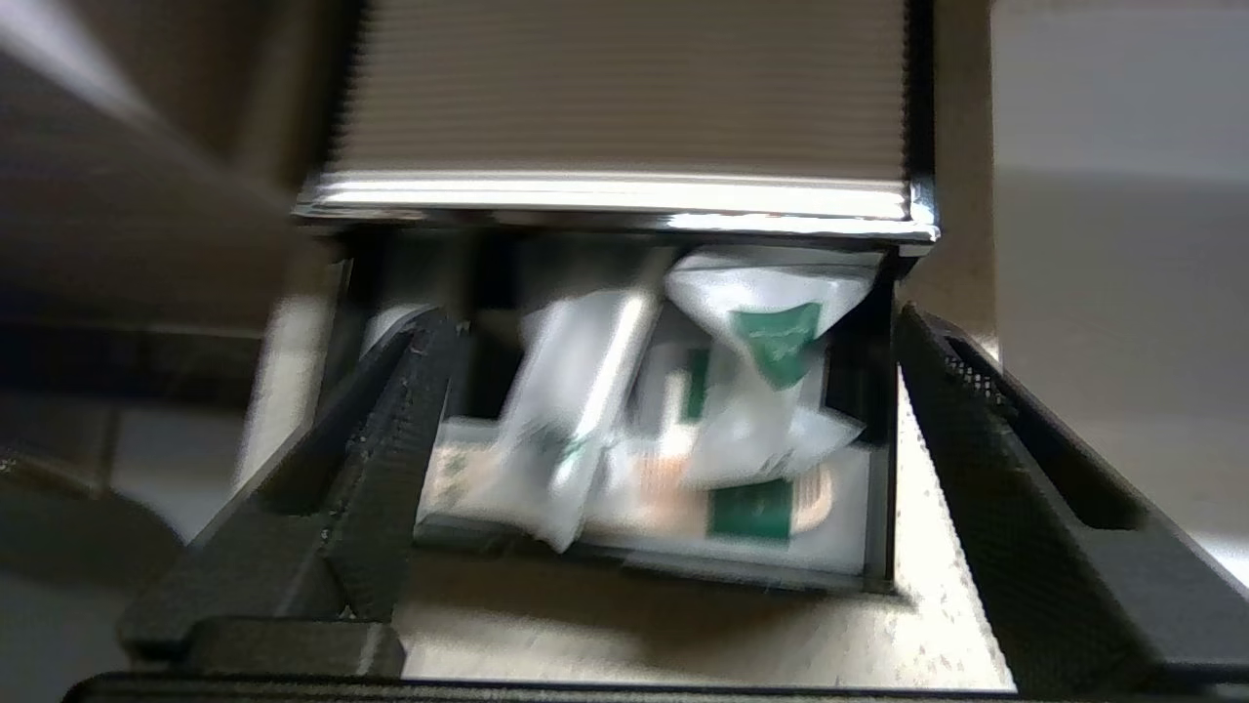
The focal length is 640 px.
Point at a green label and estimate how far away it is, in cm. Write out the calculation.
Pixel: (770, 338)
Endpoints: (775, 310), (785, 389)
Span in pixels = sqrt((785 - 775)**2 + (389 - 310)**2) = 80 px
Actual span ~ 2.5 cm
Depth = focal length * actual span / span in pixels = 640 * 2.5 / 80 = 20.0 cm
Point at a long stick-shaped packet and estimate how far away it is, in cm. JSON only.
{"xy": [585, 391], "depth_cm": 21.7}
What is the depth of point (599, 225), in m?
0.211
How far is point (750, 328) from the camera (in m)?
0.202
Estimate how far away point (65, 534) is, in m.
0.573
